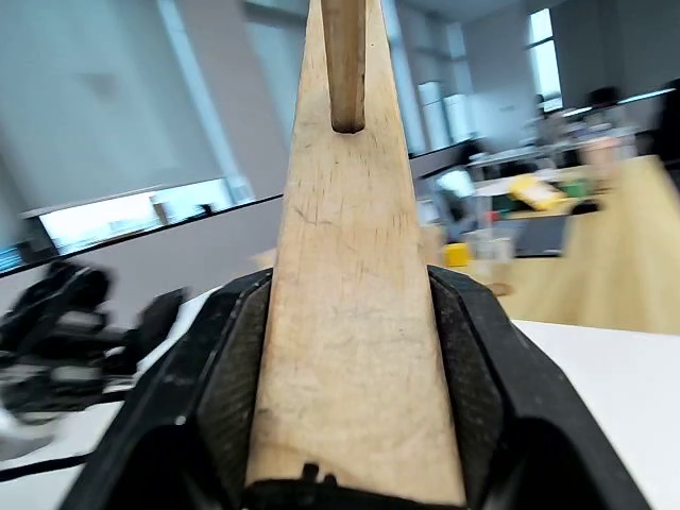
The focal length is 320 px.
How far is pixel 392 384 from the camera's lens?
0.068 m

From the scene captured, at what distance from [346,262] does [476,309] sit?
1.34 inches

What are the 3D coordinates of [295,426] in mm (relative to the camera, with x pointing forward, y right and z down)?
(65, -10, 32)

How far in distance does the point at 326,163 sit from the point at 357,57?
0.095ft

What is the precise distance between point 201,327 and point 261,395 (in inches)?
0.76

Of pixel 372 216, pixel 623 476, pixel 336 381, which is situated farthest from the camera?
pixel 372 216

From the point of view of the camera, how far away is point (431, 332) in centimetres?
7.4

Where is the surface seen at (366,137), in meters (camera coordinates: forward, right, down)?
(0.106, 0.007, -0.042)

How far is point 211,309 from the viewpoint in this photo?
0.069 metres

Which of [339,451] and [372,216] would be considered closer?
[339,451]

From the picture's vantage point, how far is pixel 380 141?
105 mm

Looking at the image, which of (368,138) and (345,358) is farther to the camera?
(368,138)

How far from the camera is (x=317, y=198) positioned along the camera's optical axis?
0.095 meters

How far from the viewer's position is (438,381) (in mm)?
68

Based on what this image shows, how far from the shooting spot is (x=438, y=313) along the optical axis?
7.8 cm

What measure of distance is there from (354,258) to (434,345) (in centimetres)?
3.0

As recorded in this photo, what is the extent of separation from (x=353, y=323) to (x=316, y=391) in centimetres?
1.7

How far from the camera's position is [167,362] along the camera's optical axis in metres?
0.057

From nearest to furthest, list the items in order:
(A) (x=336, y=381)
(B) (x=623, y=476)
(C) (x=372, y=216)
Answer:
(B) (x=623, y=476) < (A) (x=336, y=381) < (C) (x=372, y=216)

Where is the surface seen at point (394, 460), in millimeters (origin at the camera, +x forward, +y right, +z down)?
(61, 9, 37)

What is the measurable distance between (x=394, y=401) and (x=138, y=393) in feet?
0.154

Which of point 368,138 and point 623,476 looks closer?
point 623,476

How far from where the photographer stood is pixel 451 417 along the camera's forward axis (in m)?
0.065
